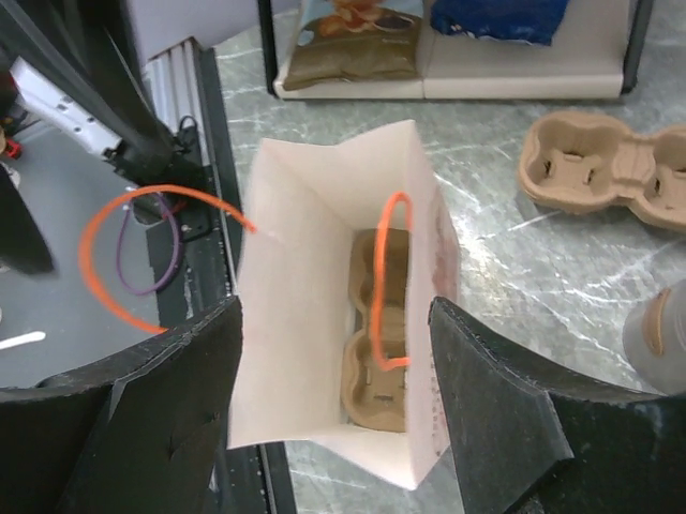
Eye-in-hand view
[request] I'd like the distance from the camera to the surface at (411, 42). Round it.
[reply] The distance between the lens and the surface at (411, 42) is 0.55 metres.
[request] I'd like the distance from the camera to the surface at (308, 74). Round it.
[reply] The distance between the lens and the surface at (308, 74) is 0.59 metres.
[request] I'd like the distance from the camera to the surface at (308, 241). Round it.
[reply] The distance between the lens and the surface at (308, 241) is 0.38 metres.
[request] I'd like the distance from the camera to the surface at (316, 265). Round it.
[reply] The distance between the lens and the surface at (316, 265) is 0.40 metres.
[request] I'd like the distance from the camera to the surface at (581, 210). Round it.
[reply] The distance between the lens and the surface at (581, 210) is 0.43 metres.
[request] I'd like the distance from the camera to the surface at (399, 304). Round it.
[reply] The distance between the lens and the surface at (399, 304) is 0.47 metres.
